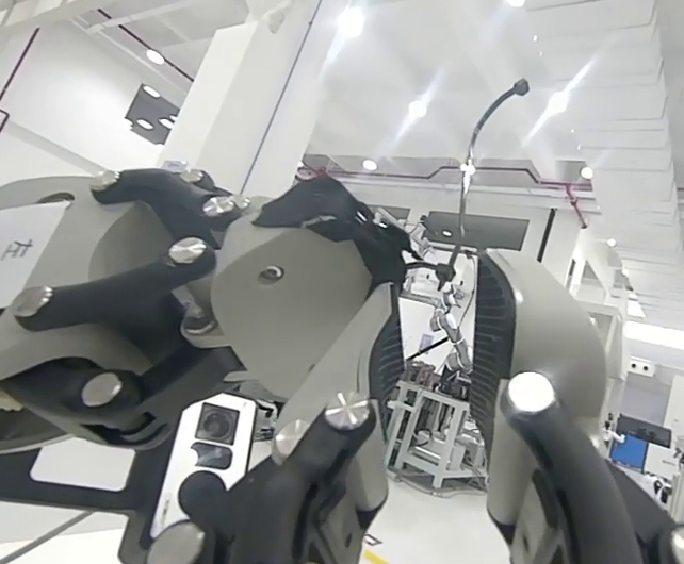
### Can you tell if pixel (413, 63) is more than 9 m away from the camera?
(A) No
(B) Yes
(A)

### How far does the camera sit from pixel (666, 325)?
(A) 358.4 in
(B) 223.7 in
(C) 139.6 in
(B)

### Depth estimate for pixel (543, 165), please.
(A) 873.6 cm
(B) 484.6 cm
(B)

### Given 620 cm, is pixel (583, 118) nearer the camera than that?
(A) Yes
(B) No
(A)

